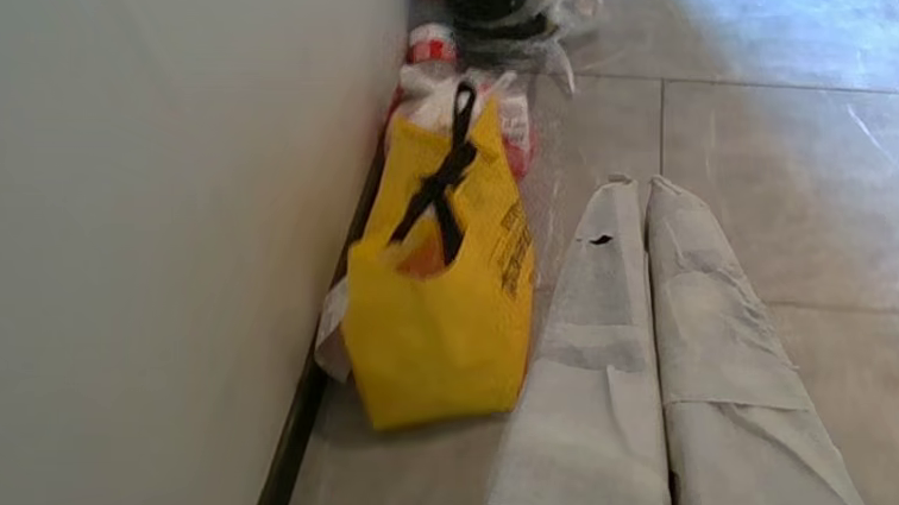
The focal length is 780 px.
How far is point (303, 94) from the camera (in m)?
0.796
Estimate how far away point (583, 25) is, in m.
1.246
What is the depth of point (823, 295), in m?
0.955
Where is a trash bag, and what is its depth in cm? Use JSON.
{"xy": [442, 253], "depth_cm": 69.6}
